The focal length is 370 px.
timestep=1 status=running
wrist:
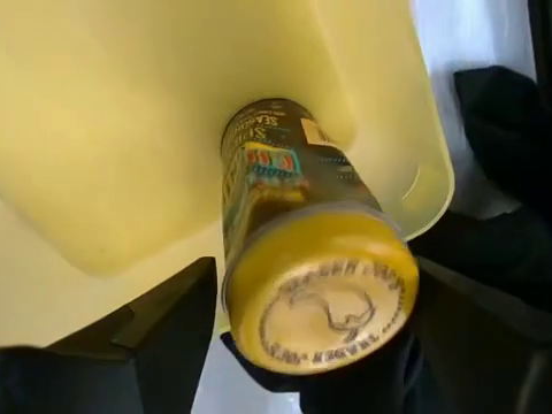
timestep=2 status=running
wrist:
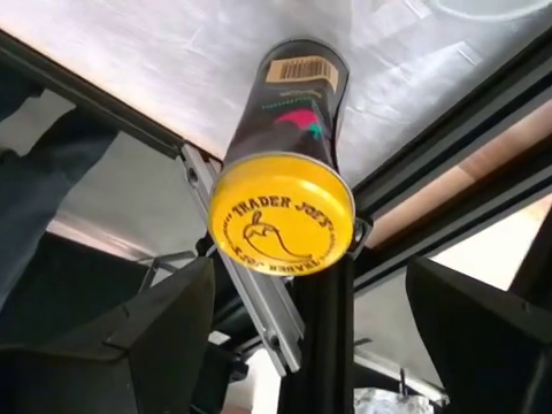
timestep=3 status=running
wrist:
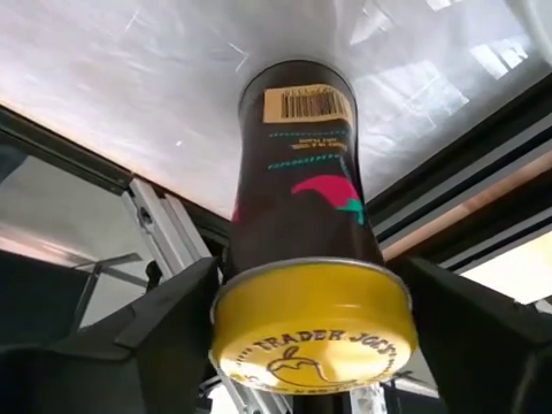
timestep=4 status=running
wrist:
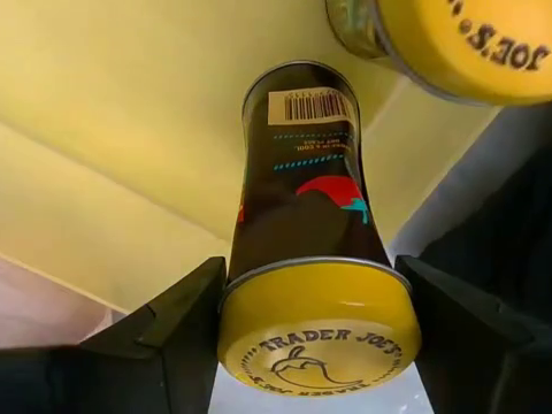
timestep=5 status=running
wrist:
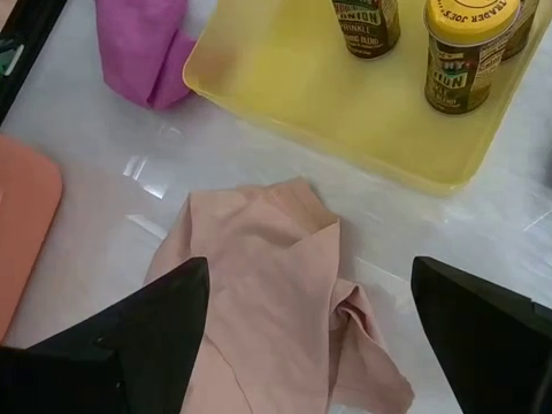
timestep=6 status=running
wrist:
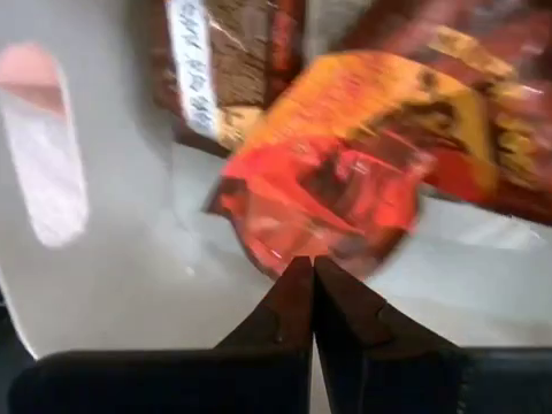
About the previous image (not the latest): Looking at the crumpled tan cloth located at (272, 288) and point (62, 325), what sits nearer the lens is the crumpled tan cloth located at (272, 288).
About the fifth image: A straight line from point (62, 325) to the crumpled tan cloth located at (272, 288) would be 10.5 inches long.
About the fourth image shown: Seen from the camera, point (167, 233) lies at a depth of 7.9 inches.
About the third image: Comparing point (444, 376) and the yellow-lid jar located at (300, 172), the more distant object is the yellow-lid jar located at (300, 172).
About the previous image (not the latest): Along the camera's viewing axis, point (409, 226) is 11.9 inches out.
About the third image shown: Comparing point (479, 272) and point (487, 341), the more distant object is point (479, 272).
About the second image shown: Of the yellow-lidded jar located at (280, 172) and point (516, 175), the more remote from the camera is point (516, 175).
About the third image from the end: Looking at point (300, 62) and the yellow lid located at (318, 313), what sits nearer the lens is the yellow lid located at (318, 313).
